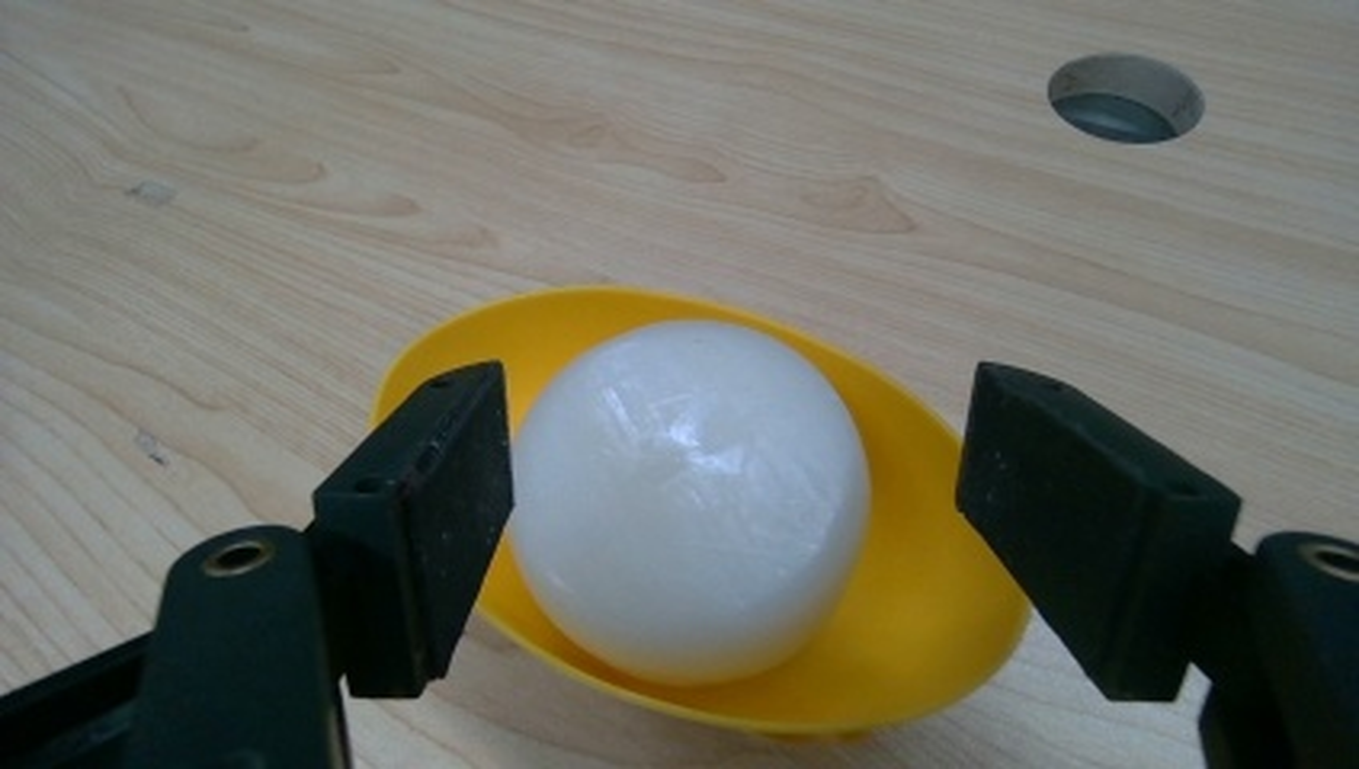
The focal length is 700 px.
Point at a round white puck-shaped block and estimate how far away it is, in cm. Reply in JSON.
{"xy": [690, 520], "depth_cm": 11.3}
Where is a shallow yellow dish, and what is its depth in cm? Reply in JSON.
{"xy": [918, 636], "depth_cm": 12.0}
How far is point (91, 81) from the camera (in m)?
0.325
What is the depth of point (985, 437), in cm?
9.4
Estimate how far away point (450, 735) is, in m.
0.159
